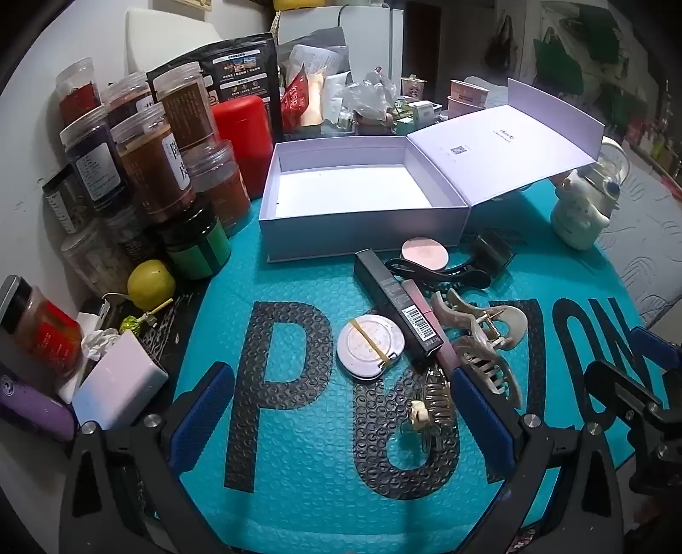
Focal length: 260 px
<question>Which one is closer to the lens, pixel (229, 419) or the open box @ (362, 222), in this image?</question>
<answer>Pixel (229, 419).</answer>
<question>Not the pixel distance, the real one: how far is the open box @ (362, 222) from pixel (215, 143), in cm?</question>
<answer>20.1 cm.</answer>
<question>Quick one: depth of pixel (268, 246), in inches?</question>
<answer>10.4 in.</answer>
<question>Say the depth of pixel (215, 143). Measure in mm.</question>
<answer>251 mm.</answer>
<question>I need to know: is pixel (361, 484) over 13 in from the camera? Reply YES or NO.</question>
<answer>NO.</answer>
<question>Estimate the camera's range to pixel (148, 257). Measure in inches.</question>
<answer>9.4 in.</answer>
